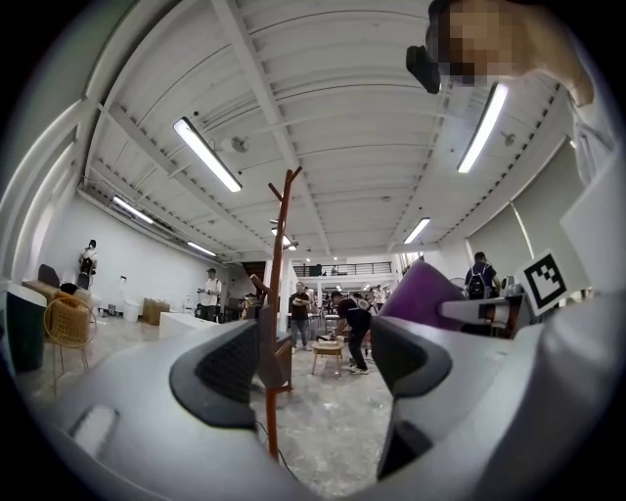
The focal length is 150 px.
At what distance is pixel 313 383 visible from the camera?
1575 mm

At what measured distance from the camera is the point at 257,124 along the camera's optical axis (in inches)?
51.00

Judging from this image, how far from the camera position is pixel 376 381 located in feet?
4.94

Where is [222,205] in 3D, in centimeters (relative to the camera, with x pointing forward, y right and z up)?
(265.3, -190.3, 87.8)

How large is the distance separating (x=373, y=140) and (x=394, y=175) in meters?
0.72

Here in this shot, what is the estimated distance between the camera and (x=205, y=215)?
9.543ft

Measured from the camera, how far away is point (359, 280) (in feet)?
15.17

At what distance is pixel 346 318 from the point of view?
7.443 feet

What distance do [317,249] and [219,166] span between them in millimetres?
3561

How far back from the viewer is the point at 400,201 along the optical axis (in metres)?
2.47

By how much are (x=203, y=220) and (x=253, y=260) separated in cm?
209.6

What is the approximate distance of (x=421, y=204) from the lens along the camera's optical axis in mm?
2458

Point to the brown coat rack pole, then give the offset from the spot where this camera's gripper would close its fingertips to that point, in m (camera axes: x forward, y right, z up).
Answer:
(276, 285), offset (0.363, -0.139, -0.068)

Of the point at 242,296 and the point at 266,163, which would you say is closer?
the point at 266,163

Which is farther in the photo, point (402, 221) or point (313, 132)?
point (402, 221)

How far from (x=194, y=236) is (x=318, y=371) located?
4520 millimetres

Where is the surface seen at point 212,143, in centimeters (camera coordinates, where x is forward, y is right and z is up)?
(125.3, -116.8, 119.9)

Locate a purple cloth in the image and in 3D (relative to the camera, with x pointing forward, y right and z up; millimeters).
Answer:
(424, 295), at (196, 172, -73)

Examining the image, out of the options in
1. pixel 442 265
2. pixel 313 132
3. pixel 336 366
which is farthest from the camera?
pixel 442 265
